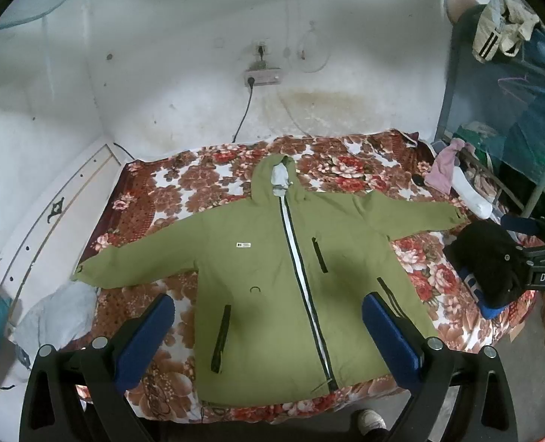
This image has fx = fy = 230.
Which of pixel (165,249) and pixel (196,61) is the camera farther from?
Pixel (196,61) is deeper.
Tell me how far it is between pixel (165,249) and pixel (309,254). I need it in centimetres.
They're about 50.3 cm apart.
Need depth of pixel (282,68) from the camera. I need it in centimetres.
Roughly 98.3 cm.
